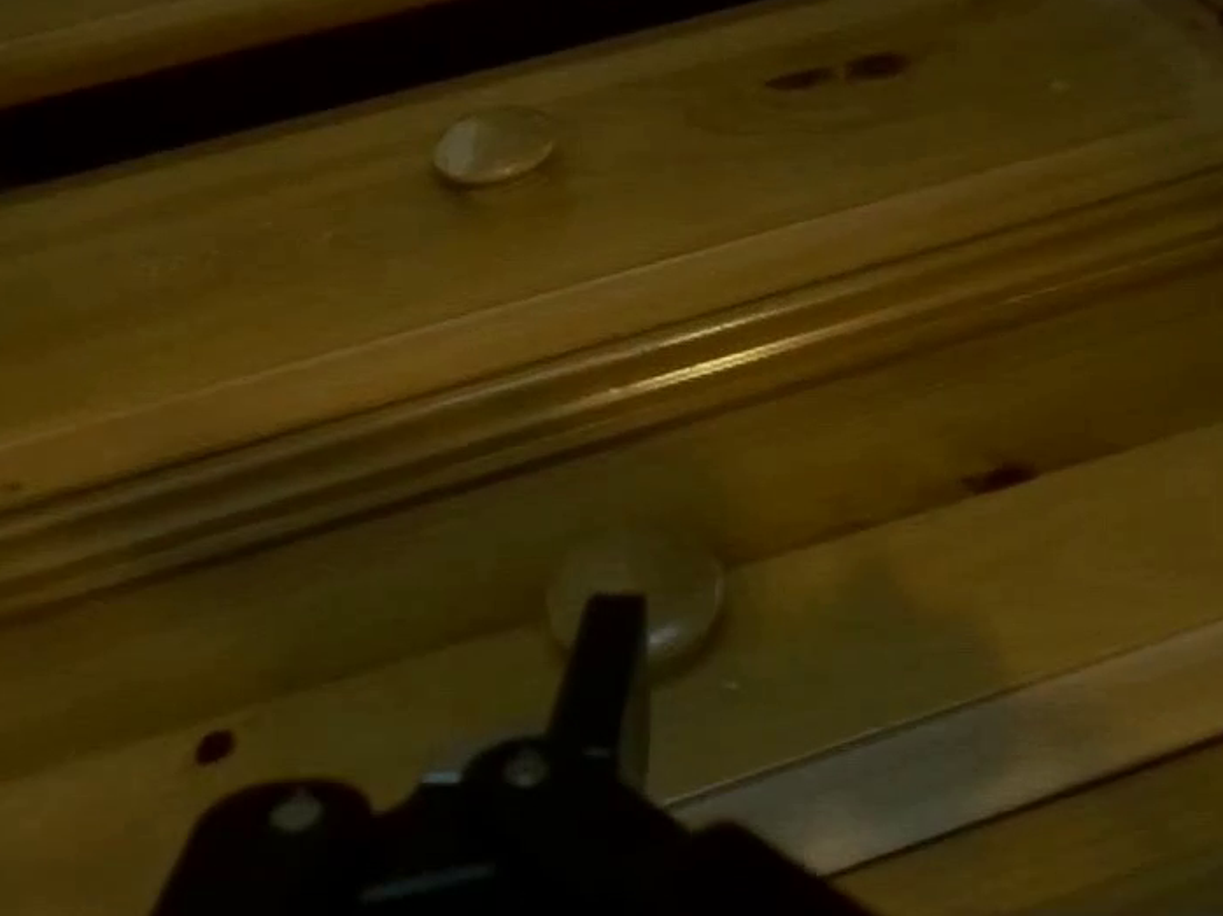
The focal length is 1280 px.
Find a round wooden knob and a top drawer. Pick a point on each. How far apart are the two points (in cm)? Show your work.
Round wooden knob: pixel (494, 147), depth ~ 45.7 cm
Top drawer: pixel (35, 344), depth ~ 43.0 cm
Offset across the image ~ 16.5 cm
Depth offset = 45.7 - 43.0 = 2.7 cm
Total distance = sqrt(offset across the image**2 + depth offset**2) = sqrt(16.5**2 + 2.7**2) = 16.7 cm
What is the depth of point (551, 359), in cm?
39.6
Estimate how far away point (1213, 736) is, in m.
0.29
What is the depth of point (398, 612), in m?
0.35
